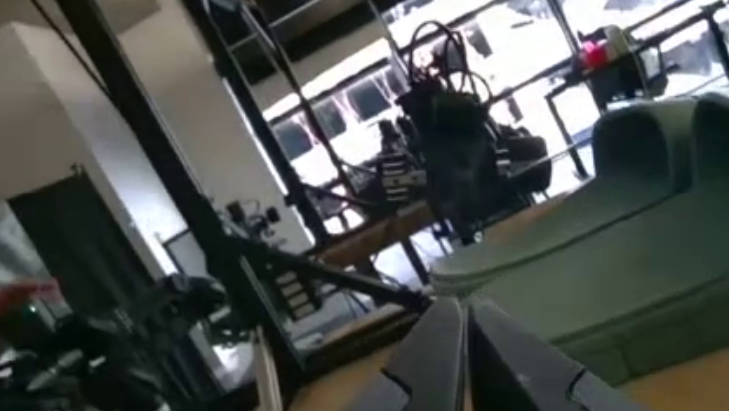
Question: Estimate the real-world distance between pixel (51, 215) and pixel (110, 208). A rough figure will do.
Answer: Pixel (51, 215) and pixel (110, 208) are 36 centimeters apart.

Question: Of pixel (347, 338) and pixel (51, 215), which one is farther from the camera?
Answer: Comparing pixel (51, 215) with pixel (347, 338), the object at greater depth is pixel (51, 215).

Question: how far pixel (580, 225) from pixel (585, 401)
A rough figure will do.
Answer: The Euclidean distance from pixel (580, 225) to pixel (585, 401) measures 24 centimeters.

Question: How far away from the viewer does pixel (338, 251) sit? A rough figure will do.
Answer: The distance from the camera to pixel (338, 251) is 208 centimeters.

Question: What's the depth of pixel (406, 408) in this frame? A rough figure will do.
Answer: The range from the camera to pixel (406, 408) is 6 centimeters.

